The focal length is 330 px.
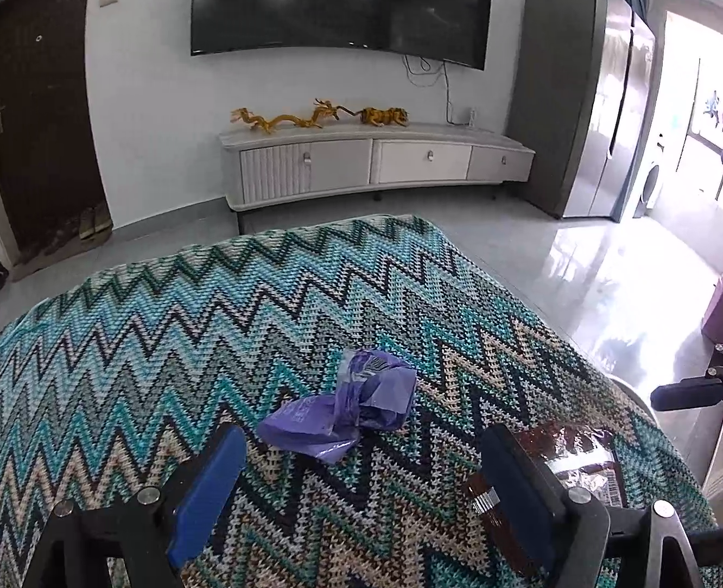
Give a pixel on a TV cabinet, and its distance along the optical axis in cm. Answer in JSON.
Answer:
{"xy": [369, 160], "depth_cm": 145.2}

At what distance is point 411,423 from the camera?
0.205 m

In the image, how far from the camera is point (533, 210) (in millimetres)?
1935

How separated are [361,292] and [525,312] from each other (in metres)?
0.164

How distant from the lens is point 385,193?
71.43 inches

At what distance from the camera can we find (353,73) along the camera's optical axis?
1.392 m

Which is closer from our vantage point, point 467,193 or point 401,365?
point 401,365

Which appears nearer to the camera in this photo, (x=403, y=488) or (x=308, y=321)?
(x=403, y=488)

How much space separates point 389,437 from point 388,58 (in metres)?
1.793

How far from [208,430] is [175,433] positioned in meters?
0.025

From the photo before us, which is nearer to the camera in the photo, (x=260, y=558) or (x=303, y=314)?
(x=260, y=558)

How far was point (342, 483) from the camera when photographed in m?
0.170

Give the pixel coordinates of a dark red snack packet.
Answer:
(581,464)

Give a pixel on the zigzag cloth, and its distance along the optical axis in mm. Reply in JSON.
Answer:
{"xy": [152, 339], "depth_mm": 247}

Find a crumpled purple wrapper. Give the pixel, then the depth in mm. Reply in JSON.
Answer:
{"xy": [350, 404], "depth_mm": 178}

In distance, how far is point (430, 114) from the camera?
171.5 cm

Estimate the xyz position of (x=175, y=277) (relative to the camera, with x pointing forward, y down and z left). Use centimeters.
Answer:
(31.5, -2.2, 19.6)

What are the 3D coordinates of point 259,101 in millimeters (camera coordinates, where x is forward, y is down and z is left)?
(1288, -889, 456)

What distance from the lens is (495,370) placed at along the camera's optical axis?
0.244 metres

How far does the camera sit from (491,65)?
164.7cm

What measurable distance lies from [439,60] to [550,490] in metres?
2.009
